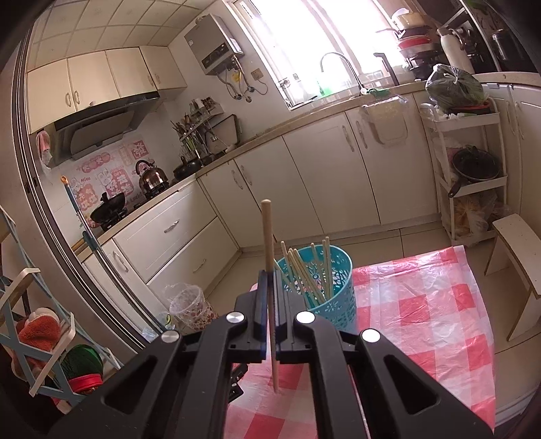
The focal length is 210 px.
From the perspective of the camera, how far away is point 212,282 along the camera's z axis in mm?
1442

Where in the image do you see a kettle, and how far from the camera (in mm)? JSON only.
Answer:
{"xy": [152, 177], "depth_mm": 1385}

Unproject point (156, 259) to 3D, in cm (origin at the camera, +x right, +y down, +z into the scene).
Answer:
(-68.9, 20.2, 111.1)

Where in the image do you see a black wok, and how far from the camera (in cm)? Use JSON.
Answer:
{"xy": [108, 207], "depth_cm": 101.6}

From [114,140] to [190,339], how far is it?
2.022 m

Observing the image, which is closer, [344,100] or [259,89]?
[344,100]

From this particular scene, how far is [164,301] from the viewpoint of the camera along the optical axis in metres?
1.062

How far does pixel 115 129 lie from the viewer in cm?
122.2

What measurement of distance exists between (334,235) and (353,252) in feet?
0.624

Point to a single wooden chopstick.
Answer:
[266,233]

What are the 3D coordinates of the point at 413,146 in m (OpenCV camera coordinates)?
(0.698, -0.394, 0.785)

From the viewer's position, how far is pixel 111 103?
2.984 feet

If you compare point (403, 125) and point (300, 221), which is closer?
point (403, 125)

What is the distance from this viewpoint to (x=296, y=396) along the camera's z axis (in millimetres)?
246

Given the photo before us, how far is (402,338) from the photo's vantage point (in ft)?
0.816

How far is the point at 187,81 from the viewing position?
157.0 cm

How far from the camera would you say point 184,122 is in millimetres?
1739

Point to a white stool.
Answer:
(515, 256)

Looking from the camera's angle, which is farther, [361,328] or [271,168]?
[271,168]

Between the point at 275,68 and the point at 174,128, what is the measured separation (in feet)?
3.720

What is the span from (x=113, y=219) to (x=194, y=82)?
4.768 ft
